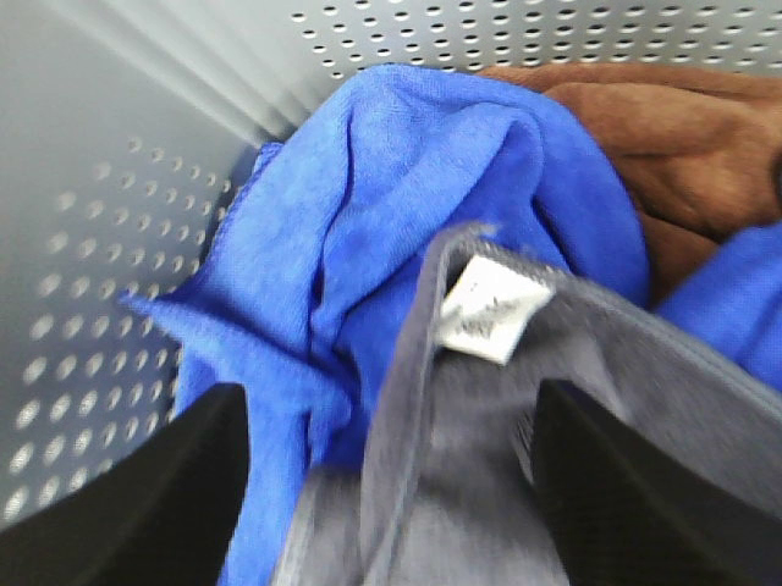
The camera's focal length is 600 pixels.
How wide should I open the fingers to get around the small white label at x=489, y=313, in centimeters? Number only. 2.4
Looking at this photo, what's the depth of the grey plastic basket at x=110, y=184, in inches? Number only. 6.4
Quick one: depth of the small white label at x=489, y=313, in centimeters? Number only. 17.0
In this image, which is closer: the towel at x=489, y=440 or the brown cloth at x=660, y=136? towel
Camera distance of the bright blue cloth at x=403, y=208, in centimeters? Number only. 19.4
